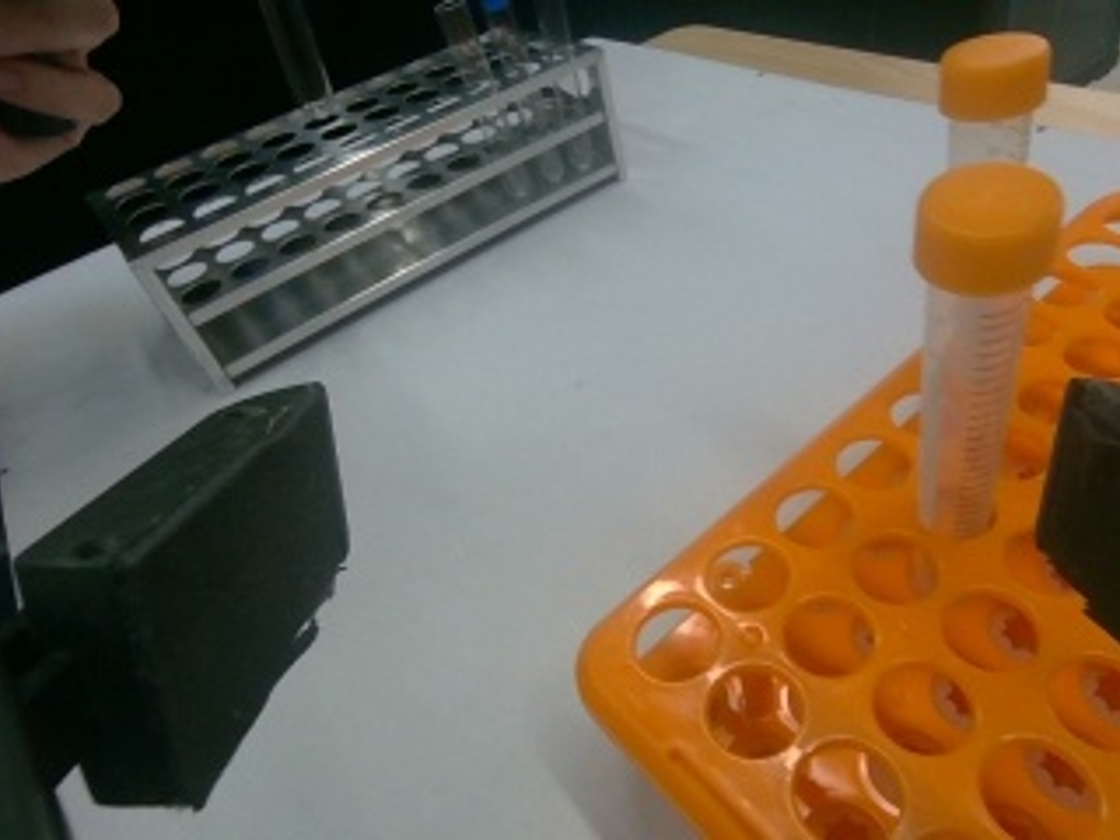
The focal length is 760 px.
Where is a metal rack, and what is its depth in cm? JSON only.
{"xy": [309, 215], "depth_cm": 36.3}
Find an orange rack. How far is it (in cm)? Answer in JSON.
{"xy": [855, 677], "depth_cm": 15.0}
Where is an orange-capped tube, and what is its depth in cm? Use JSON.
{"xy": [988, 211], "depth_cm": 11.2}
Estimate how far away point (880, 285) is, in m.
0.323
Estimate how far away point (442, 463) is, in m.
0.290
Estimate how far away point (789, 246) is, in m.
0.356
